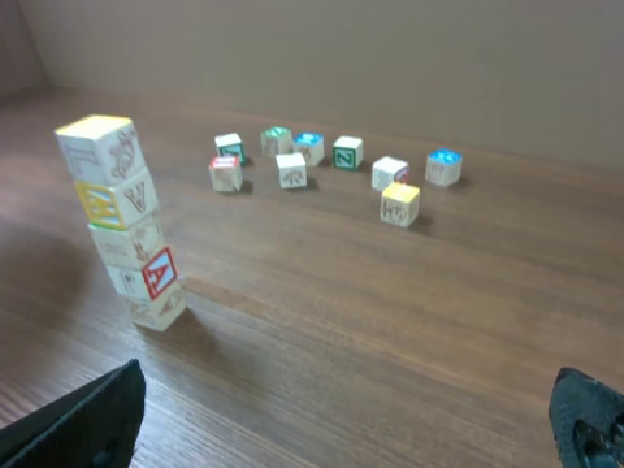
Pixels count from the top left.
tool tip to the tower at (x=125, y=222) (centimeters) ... 21
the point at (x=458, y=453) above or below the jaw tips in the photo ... below
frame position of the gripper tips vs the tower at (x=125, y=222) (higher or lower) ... lower
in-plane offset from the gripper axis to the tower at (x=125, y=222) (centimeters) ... left by 14 and down by 3
